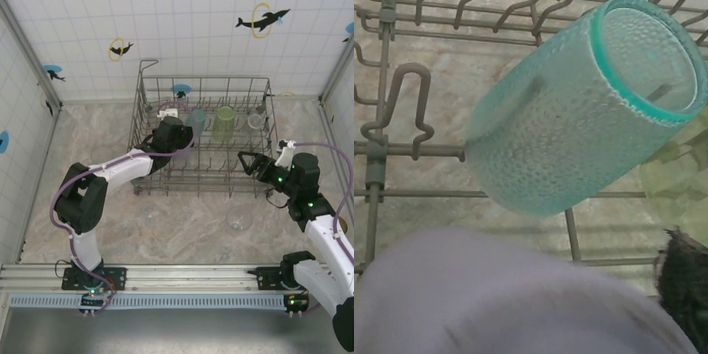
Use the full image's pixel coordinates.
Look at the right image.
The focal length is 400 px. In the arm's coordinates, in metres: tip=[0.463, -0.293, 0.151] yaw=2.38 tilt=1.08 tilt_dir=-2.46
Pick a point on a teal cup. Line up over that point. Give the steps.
Teal cup: pixel (583, 110)
Where the gripper would land: (426, 327)
Error right in the picture ≈ 0.040 m
Error up in the picture ≈ 0.058 m
Picture right, in the arm's axes = (cos(yaw), sin(yaw)) = (cos(2.38), sin(2.38)) = (-0.724, 0.690)
Picture up, in the arm's axes = (-sin(yaw), cos(yaw)) = (-0.690, -0.724)
Move = error right × picture right + error up × picture up = 0.040 × (-0.724, 0.690) + 0.058 × (-0.690, -0.724) = (-0.069, -0.014) m
Target = tip + move = (0.463, -0.293) + (-0.069, -0.014) = (0.394, -0.307) m
Length of the move = √((-0.069)² + (-0.014)²) = 0.070 m
Lined up before the move (within 0.02 m)? 0.070 ≥ 0.02, so no
